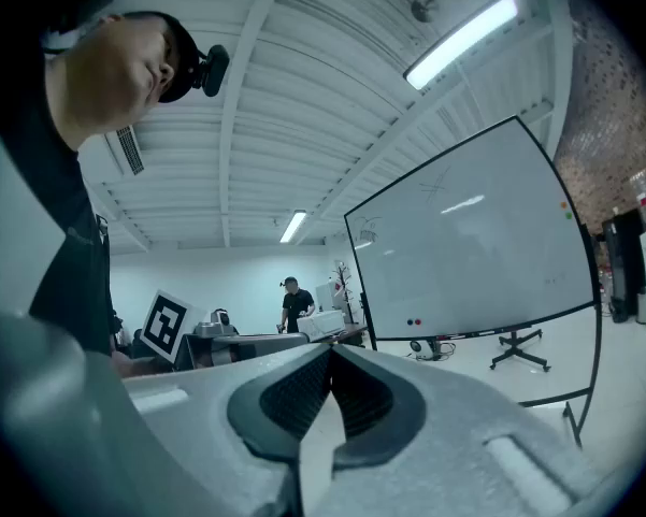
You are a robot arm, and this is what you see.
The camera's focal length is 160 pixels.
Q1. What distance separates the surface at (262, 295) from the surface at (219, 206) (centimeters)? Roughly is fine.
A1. about 204 centimeters

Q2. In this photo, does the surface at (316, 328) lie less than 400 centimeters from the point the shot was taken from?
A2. yes

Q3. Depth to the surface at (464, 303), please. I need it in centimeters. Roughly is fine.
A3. about 58 centimeters

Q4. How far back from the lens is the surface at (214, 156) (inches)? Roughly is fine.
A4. about 62 inches

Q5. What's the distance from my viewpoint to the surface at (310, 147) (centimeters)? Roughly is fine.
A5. about 181 centimeters

